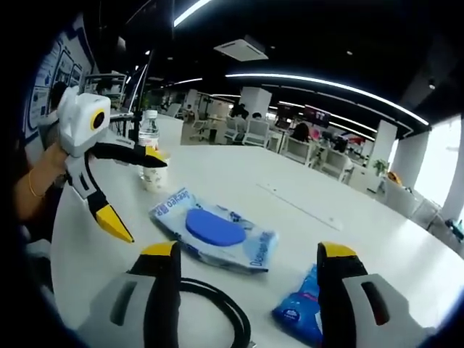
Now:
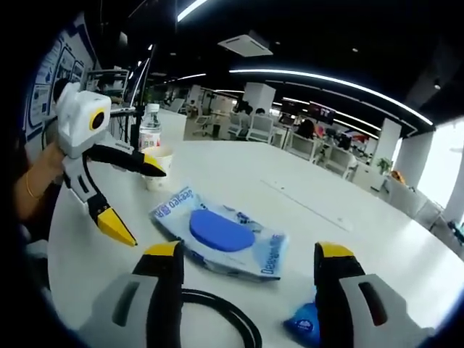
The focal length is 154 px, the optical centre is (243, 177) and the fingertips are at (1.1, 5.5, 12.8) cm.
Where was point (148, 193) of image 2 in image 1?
[147, 193]
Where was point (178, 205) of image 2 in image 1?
[175, 205]
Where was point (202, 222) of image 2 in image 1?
[198, 220]
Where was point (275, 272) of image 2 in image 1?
[263, 264]
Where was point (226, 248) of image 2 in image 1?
[219, 243]
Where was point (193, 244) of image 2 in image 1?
[189, 239]
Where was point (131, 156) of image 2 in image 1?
[133, 150]
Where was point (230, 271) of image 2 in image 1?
[222, 263]
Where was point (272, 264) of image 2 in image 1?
[261, 258]
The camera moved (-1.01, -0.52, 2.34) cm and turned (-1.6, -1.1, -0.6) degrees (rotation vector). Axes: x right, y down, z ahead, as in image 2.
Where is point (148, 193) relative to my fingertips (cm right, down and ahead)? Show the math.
Match in image 1: (147, 193)
Lens distortion: too large to triangulate
Depth by eye ~ 28.3 cm
Right of the camera ~ -20.4 cm
Down from the camera ~ 3.4 cm
Offset = (right, down, depth) - fingertips = (-20.4, 3.4, 28.3) - (1.1, 5.5, 12.8) = (-21.5, -2.1, 15.5) cm
Between the fingers? no
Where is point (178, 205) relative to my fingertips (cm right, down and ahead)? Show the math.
Match in image 1: (175, 205)
Lens distortion: small
Corrected for the turn = (175, 205) rotated by (1.6, 1.1, 0.6) degrees = (179, 200)
Disparity in y = 200 - 205 = -5 px, too small to triangulate
Depth by eye ~ 25.2 cm
Right of the camera ~ -11.5 cm
Down from the camera ~ 5.0 cm
Offset = (right, down, depth) - fingertips = (-11.5, 5.0, 25.2) - (1.1, 5.5, 12.8) = (-12.6, -0.5, 12.4) cm
Between the fingers? no
